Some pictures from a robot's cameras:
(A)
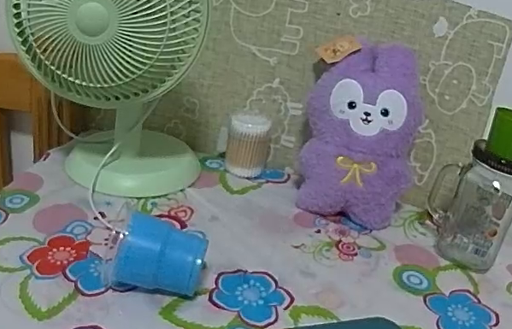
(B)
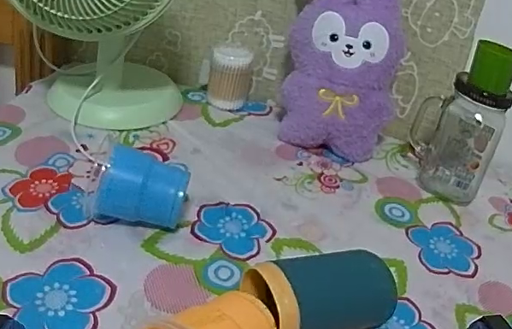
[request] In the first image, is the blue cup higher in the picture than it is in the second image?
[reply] no
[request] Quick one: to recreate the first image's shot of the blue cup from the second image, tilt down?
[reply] no
